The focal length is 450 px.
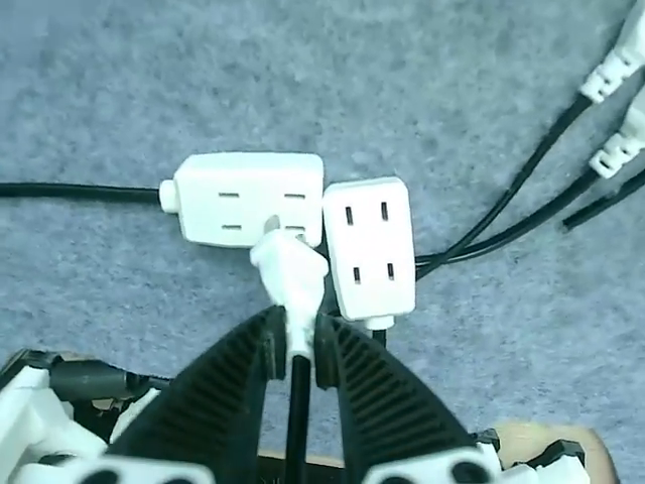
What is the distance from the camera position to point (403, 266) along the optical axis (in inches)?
6.41

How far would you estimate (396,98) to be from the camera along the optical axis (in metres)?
0.157

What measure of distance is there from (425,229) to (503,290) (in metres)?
0.049

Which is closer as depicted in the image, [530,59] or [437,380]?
[530,59]

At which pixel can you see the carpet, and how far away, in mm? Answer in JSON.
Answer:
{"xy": [524, 353], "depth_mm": 220}

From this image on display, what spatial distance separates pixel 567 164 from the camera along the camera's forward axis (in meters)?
0.173

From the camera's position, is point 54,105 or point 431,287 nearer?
point 54,105

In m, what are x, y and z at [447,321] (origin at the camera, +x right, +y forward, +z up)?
(0.051, 0.208, -0.036)

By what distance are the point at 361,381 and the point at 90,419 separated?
17.7 cm

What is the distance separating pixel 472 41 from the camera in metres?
0.149

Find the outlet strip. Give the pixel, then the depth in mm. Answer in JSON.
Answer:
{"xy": [227, 197], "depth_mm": 150}

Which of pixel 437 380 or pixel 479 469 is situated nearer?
pixel 479 469

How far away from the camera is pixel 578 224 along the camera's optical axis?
7.18 inches

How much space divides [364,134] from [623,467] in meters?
0.258

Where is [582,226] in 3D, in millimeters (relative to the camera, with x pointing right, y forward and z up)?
(101, 186, 7)

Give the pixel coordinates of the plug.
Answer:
(289, 270)

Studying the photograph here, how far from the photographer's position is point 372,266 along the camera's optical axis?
16.3cm

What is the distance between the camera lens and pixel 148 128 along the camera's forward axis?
15.8cm

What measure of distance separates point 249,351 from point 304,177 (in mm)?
63

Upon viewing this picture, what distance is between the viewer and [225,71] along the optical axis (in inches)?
5.89
